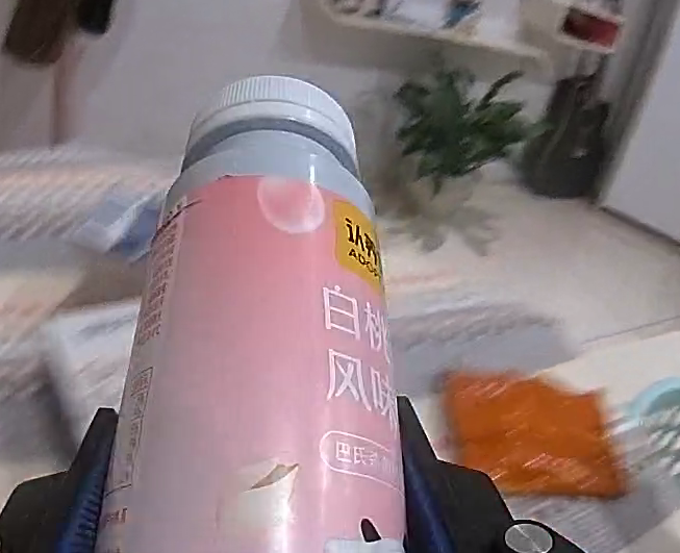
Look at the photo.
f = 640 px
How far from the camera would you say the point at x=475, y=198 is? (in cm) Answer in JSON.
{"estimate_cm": 239}
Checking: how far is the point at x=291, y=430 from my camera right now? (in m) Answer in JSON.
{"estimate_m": 0.09}
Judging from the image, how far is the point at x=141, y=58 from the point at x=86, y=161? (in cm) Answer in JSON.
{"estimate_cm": 136}
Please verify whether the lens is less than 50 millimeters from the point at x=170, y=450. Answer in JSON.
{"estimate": false}
